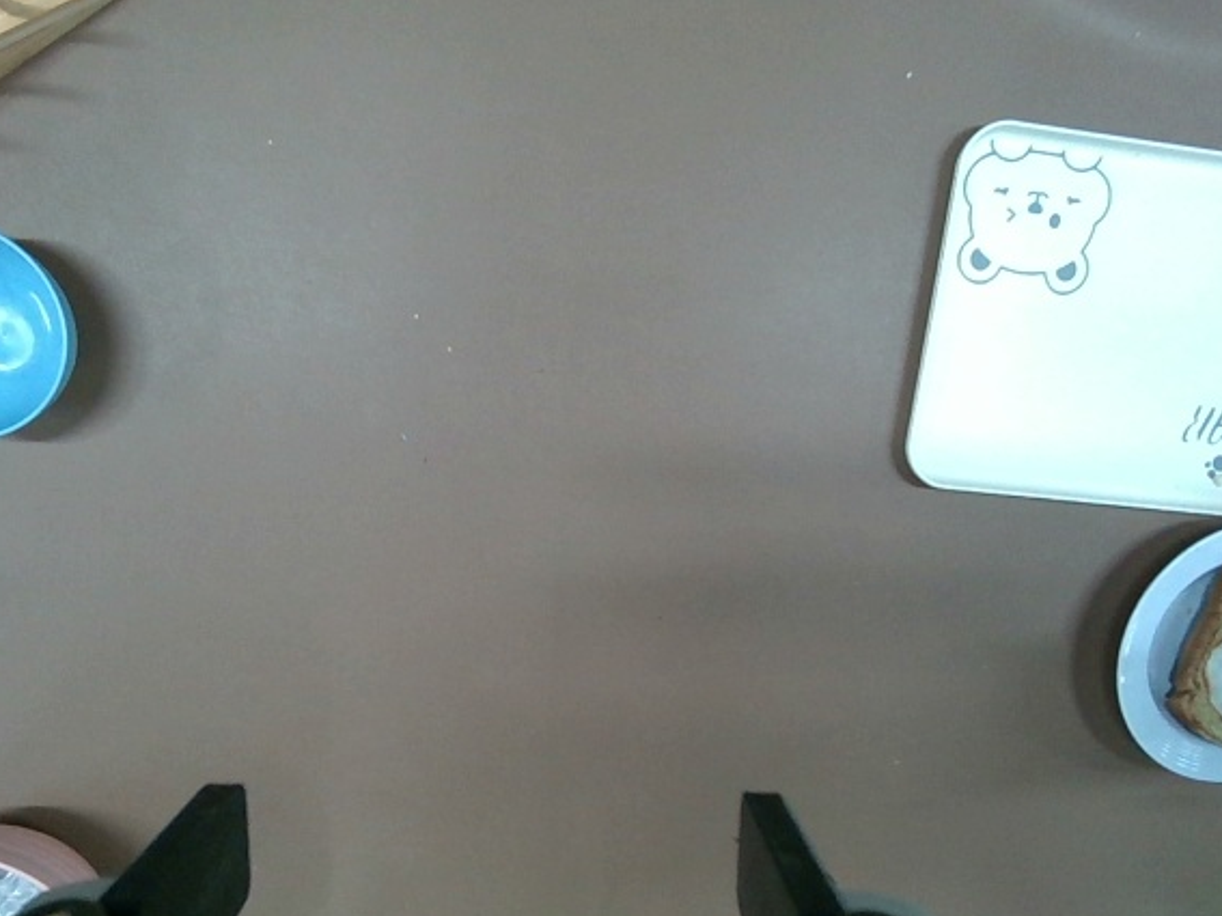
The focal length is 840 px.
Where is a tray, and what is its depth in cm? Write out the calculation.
Location: (1074, 367)
Endpoints: (1066, 498), (1100, 137)
Span in the image = √((1100 - 1066)² + (498 - 137)²) = 363 px
True span ≈ 26.8 cm
Depth = focal length × true span / span in the image = 840 × 26.8 / 363 = 62.0 cm
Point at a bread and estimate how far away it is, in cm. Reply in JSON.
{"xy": [1199, 701], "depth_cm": 66.8}
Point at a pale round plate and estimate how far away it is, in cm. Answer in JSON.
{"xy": [1156, 632], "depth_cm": 66.4}
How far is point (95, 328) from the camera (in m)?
0.572
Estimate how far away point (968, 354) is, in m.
0.628
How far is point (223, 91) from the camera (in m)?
0.552
